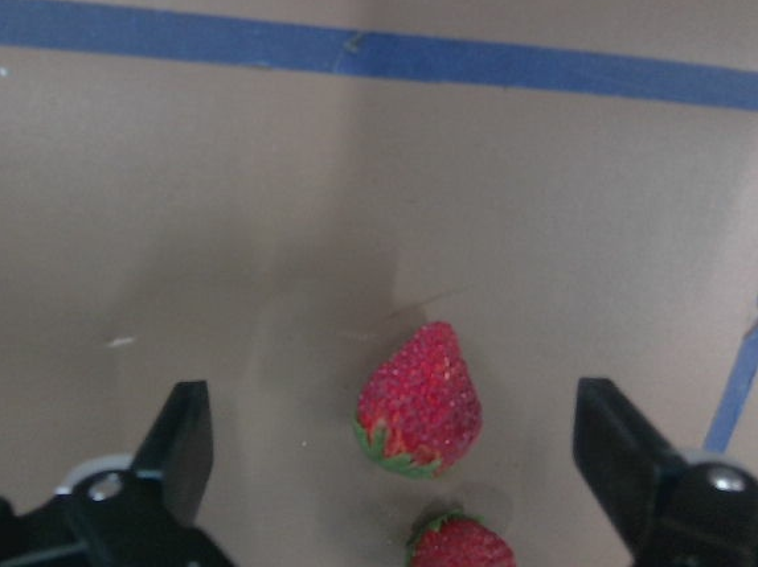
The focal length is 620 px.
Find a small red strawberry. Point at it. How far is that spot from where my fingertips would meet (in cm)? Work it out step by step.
Where the fingertips would meet: at (391, 398), depth ≈ 15.9 cm
Small red strawberry: at (420, 414), depth ≈ 14.6 cm
Forward = object depth − fingertip depth = 14.6 − 15.9 = -1.3 cm
Right of the fingertips ≈ 0.6 cm
Down from the fingertips ≈ 0.1 cm
Distance = √(forward² + right² + down²) = √((-1.3)² + 0.6² + 0.1²) = 1.4 cm
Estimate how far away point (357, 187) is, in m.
0.15
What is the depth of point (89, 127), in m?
0.13
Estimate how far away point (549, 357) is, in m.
0.18
